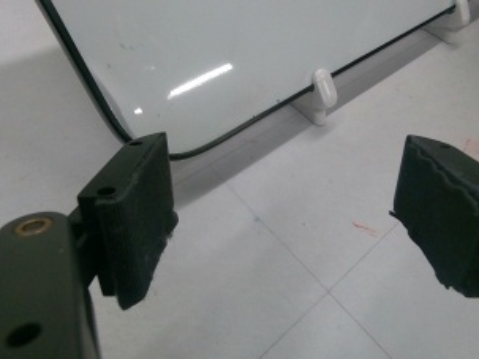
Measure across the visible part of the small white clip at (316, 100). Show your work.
Real size ≈ 2.8 cm
Edge pixels: (306, 115), (332, 79)
Size in pixels = sqrt((332 - 306)^2 + (115 - 79)^2) = 44 px
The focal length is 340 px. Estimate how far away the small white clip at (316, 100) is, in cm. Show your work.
Distance = focal length * real size / size in pixels = 340 * 2.8 / 44 = 21.6 cm
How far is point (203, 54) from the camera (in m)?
0.158
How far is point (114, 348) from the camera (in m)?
0.137
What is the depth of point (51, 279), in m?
0.061
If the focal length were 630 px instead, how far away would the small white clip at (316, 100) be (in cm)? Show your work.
Distance = focal length * real size / size in pixels = 630 * 2.8 / 44 = 40.1 cm
